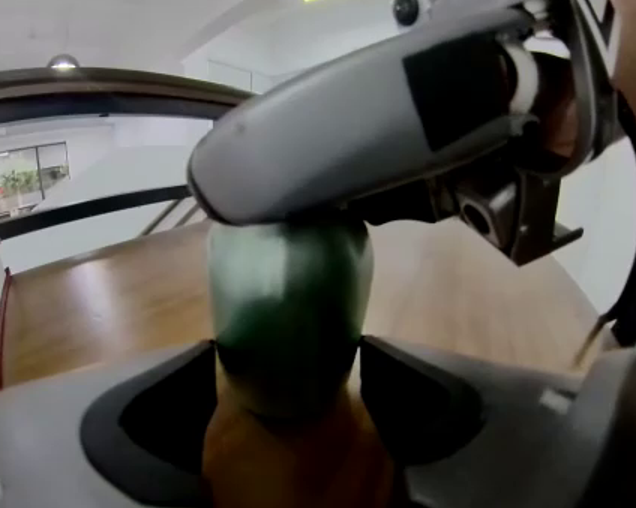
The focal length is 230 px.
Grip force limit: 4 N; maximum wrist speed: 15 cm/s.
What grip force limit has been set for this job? 4 N
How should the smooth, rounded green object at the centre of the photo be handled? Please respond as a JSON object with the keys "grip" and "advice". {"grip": "gentle but firm", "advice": "Hold it evenly on both sides and keep it steady so that its smooth surface does not slip."}
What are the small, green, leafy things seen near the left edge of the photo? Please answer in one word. Plants
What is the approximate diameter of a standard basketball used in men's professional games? A standard men's professional basketball is approximately 24 centimetres in diameter.
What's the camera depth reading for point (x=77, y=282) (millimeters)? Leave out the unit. 157
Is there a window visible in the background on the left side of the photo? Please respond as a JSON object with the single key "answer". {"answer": "yes"}
